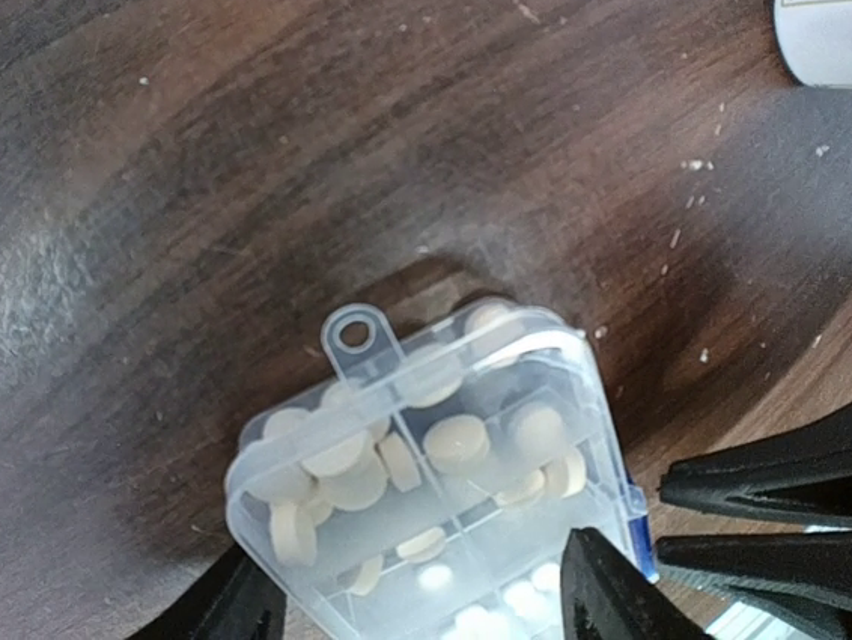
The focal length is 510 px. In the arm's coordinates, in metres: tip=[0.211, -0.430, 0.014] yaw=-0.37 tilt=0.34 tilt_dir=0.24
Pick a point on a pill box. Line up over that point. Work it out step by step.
Pill box: pixel (410, 496)
Where the gripper would land: (423, 556)
Error right in the image ≈ -0.002 m
Error up in the image ≈ 0.017 m
Image right, in the arm's axes = (cos(yaw), sin(yaw)) = (cos(-0.37), sin(-0.37)) = (0.932, -0.362)
Image up, in the arm's axes = (-sin(yaw), cos(yaw)) = (0.362, 0.932)
Move = error right * image right + error up * image up = -0.002 * (0.932, -0.362) + 0.017 * (0.362, 0.932) = (0.004, 0.017) m
Goal = tip + move = (0.211, -0.430) + (0.004, 0.017) = (0.215, -0.413) m
Distance to move = sqrt(0.004^2 + 0.017^2) = 0.017 m
Lined up already (within 0.02 m)? 0.017 < 0.02, so yes
